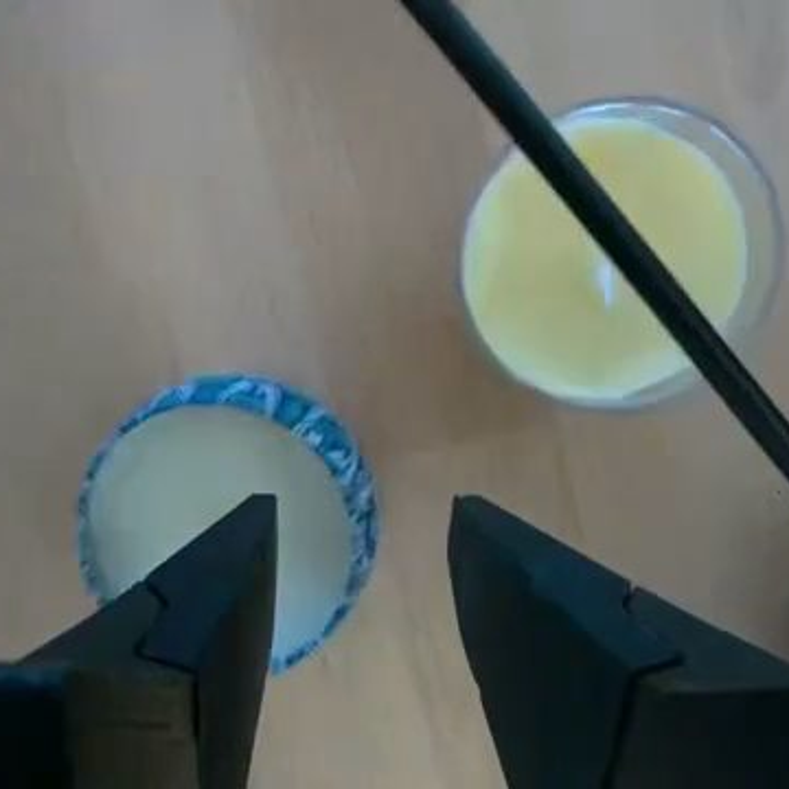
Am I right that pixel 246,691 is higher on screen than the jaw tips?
no

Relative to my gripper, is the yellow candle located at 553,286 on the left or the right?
right

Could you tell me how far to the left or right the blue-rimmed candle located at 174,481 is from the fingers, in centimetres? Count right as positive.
-3.4

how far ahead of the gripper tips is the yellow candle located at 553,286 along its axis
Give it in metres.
0.021

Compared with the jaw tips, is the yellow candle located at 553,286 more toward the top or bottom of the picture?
top

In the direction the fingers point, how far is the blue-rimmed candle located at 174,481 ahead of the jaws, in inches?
1.2

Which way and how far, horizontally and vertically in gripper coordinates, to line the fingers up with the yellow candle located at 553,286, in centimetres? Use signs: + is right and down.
3.3, -3.3

